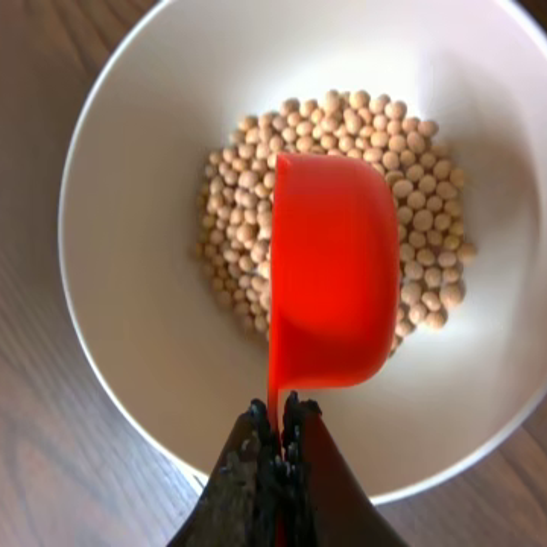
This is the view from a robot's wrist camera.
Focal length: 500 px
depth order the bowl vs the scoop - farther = bowl
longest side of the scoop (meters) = 0.049
